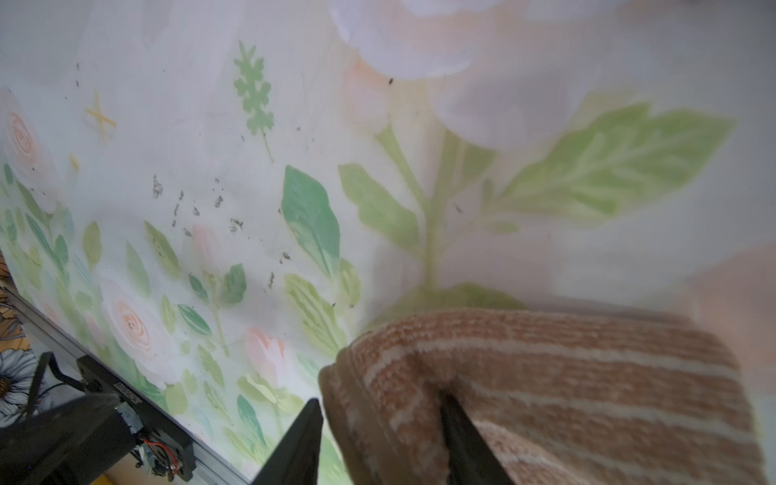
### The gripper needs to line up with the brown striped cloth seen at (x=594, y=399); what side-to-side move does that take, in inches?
Right: 2.5 inches.

